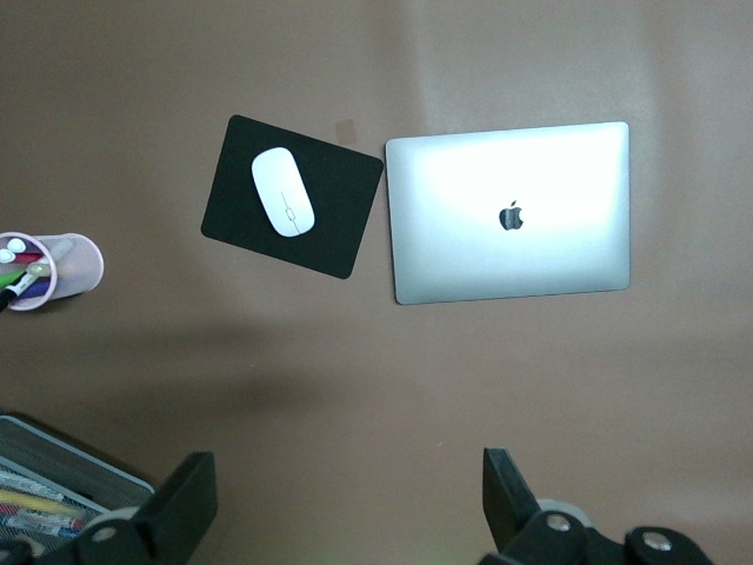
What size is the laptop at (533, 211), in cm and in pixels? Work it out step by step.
Physical size ~ 30.1 cm
Edges: (391, 222), (628, 205)
Size in the image = sqrt((628 - 391)**2 + (222 - 205)**2) = 238 px
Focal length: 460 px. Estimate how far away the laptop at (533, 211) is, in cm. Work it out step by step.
Distance from the camera = focal length * physical size / size in the image = 460 * 30.1 / 238 = 58.2 cm
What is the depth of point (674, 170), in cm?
57.1
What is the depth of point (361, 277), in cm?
60.2
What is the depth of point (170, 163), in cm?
58.9
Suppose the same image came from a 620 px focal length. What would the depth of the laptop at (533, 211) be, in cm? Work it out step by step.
Distance from the camera = focal length * physical size / size in the image = 620 * 30.1 / 238 = 78.4 cm
